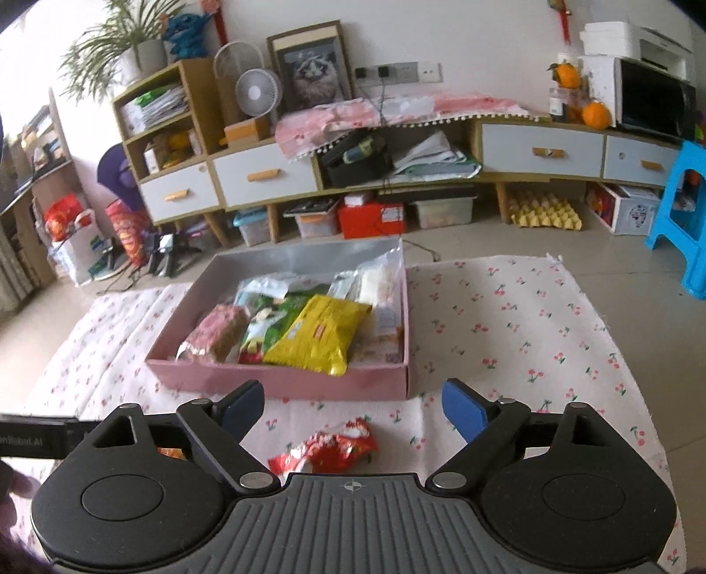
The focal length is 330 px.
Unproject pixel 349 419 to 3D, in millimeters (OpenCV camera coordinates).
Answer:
(-4, 90, 249)

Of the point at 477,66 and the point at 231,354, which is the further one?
the point at 477,66

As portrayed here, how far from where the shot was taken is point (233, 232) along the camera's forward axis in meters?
1.272

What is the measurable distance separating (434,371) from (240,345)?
0.576 feet

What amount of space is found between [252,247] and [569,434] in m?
1.280

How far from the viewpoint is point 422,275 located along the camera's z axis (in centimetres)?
37.8

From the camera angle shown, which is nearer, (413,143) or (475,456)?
(475,456)

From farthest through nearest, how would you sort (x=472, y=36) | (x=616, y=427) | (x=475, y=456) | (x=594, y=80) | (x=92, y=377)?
1. (x=472, y=36)
2. (x=594, y=80)
3. (x=92, y=377)
4. (x=616, y=427)
5. (x=475, y=456)

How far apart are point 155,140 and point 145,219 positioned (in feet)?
1.283

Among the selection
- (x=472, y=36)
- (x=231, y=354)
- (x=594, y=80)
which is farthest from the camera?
(x=472, y=36)

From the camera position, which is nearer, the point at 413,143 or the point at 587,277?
the point at 587,277

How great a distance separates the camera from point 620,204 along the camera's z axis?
847 mm

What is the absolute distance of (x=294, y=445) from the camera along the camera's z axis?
0.236 metres

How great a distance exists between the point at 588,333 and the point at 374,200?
2.989 feet

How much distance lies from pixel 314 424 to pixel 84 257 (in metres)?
1.799

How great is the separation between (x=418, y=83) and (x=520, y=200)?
576mm

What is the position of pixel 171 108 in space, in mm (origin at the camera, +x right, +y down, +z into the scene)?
(-626, -671, 855)

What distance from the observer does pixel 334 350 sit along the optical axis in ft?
0.780

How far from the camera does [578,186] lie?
109.7cm

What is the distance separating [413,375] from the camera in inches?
10.68

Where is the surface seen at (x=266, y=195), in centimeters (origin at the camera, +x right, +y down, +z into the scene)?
(-30.2, -37.4, 106.5)

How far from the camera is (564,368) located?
0.237 meters

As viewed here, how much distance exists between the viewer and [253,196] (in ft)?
3.512
